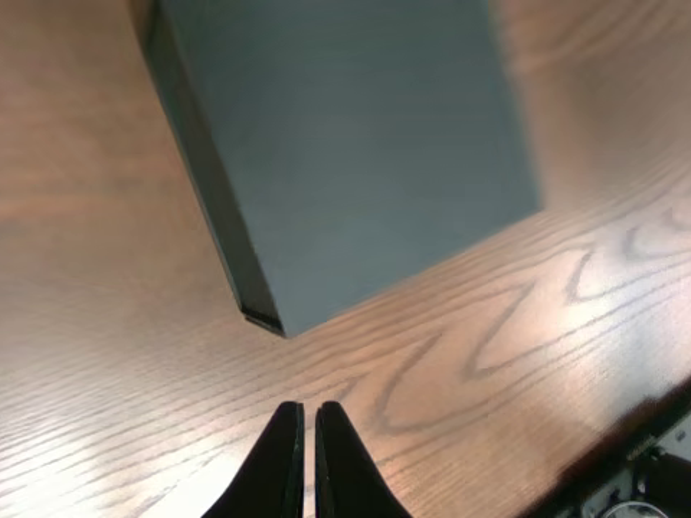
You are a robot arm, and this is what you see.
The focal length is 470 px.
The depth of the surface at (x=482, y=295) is 41.1 centimetres.
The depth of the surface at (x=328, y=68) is 24.1 centimetres.
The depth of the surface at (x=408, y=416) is 37.7 centimetres.
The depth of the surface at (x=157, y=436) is 28.4 centimetres.
